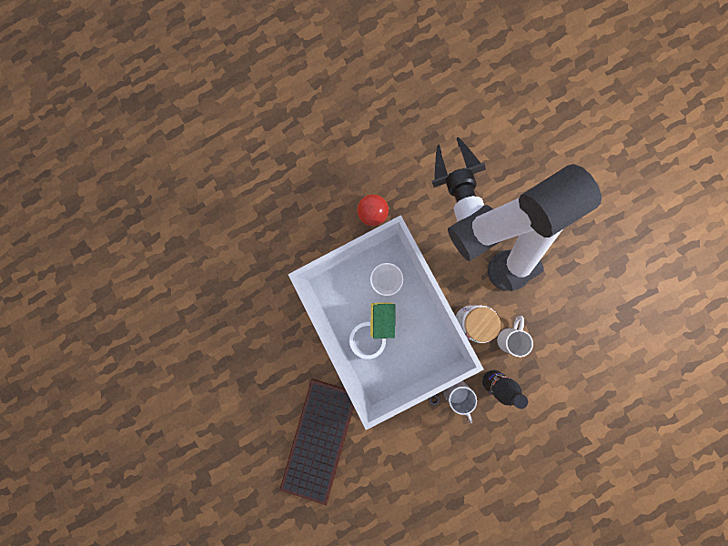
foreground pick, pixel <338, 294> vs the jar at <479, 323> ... the jar at <479, 323>
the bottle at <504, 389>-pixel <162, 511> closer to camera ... the bottle at <504, 389>
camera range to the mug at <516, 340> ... 111.1 cm
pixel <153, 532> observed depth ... 113.9 cm
